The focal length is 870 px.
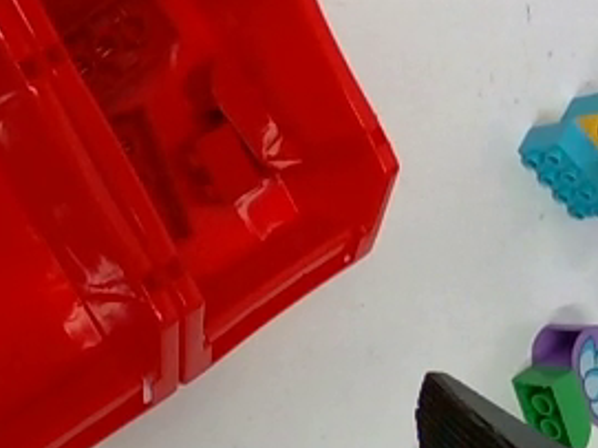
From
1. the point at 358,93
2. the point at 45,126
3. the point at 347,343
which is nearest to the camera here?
the point at 45,126

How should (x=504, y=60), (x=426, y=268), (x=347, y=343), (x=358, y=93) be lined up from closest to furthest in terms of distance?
(x=358, y=93), (x=347, y=343), (x=426, y=268), (x=504, y=60)

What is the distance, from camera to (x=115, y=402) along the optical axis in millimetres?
347

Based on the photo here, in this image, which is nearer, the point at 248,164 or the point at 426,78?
the point at 248,164

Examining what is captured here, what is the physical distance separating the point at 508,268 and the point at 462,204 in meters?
0.051

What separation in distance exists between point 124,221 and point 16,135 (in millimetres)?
62

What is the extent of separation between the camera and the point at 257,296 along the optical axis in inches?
14.94

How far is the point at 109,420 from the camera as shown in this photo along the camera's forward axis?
0.350 m

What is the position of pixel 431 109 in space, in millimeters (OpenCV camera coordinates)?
(73, -63, 496)

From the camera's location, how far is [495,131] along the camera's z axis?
52.0cm

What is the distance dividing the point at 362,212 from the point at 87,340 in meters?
0.139

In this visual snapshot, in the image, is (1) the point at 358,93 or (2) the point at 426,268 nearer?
(1) the point at 358,93

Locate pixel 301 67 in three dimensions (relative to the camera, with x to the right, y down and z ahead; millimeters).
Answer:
(0, -68, 382)

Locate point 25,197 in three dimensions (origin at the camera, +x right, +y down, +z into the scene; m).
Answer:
(-0.118, -0.011, 0.365)

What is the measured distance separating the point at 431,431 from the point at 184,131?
27.7 centimetres

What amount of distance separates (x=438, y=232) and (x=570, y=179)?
0.090 m

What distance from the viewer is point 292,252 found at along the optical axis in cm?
40.5

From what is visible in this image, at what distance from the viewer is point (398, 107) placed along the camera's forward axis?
0.484 metres

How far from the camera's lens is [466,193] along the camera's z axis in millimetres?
507

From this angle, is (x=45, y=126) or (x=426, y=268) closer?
(x=45, y=126)

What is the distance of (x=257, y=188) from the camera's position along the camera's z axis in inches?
16.91

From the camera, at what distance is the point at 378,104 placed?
1.563ft

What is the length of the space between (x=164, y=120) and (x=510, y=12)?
24.4 cm
